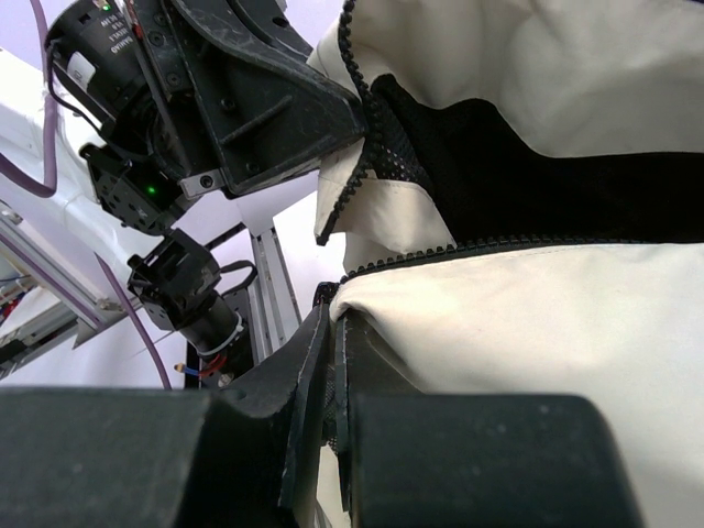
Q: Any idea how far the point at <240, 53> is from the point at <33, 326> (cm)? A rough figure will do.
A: Approximately 94 centimeters.
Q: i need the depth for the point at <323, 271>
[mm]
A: Somewhere near 554 millimeters.
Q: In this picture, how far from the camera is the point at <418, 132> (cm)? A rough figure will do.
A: About 16 centimeters from the camera.
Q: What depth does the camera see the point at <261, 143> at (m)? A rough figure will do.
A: That's 0.19 meters.
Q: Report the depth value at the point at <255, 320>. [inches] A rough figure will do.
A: Estimated at 22 inches.
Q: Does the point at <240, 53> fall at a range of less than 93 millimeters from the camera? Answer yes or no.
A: no
